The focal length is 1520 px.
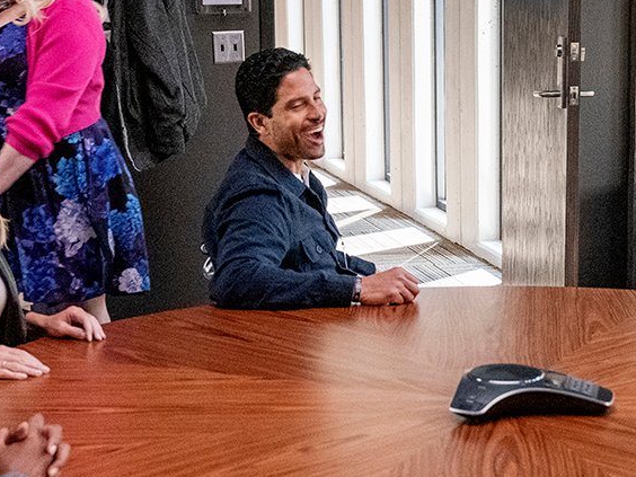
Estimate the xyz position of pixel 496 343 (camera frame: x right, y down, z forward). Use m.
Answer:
(0.35, 0.21, 2.99)

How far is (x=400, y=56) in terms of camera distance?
31.2 ft

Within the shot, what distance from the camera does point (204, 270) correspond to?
5.98 meters

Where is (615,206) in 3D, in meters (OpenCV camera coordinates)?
(1.26, -0.13, 6.36)

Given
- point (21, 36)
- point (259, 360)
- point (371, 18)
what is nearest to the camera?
point (259, 360)

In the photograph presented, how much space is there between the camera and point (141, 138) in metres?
5.20

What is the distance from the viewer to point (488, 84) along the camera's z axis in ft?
27.1

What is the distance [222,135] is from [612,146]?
1.66 m

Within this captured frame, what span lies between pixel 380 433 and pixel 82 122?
189 centimetres

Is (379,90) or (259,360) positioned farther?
(379,90)

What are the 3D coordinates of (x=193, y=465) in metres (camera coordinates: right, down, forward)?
(-0.19, 0.34, 2.29)

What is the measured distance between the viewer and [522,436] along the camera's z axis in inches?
94.1

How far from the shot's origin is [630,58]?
6249 mm

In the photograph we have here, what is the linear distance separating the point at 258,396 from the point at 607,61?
13.0 feet

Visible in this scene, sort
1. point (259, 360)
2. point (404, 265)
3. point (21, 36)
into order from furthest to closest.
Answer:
point (404, 265) > point (21, 36) > point (259, 360)

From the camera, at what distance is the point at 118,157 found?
4.18 m

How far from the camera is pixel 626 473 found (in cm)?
219

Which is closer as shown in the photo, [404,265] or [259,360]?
[259,360]

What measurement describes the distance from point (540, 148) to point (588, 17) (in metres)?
0.64

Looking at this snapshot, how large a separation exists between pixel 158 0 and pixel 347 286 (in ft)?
7.09

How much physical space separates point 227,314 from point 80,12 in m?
1.08

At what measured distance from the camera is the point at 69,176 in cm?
410

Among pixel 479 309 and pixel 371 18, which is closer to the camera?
pixel 479 309
